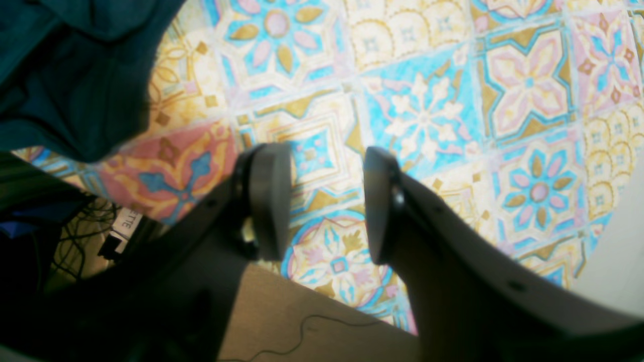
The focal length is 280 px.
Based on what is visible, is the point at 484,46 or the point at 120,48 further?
the point at 484,46

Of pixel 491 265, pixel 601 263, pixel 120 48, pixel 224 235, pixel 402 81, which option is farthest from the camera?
pixel 601 263

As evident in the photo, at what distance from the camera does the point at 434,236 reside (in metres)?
0.070

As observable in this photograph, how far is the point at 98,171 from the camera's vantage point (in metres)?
0.178

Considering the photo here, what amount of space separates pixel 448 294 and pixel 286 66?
17.0 cm

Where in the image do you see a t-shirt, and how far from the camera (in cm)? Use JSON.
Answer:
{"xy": [65, 76], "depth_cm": 15.3}

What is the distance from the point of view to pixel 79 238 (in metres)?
0.787

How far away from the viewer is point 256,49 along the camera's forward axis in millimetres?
183

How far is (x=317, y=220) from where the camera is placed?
207mm

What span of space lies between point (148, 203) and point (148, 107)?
2.50 inches

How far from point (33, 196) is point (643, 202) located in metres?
0.670

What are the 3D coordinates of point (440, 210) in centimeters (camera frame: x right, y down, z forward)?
(3.4, 0.8, 7.8)

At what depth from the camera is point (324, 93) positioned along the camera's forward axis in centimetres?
19.4

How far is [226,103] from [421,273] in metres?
0.161

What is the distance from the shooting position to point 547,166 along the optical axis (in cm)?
23.1

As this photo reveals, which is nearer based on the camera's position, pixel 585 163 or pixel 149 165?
pixel 149 165

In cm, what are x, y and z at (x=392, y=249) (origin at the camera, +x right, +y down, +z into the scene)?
(2.4, 2.3, 9.6)

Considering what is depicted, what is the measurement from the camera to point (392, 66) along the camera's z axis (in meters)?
0.198
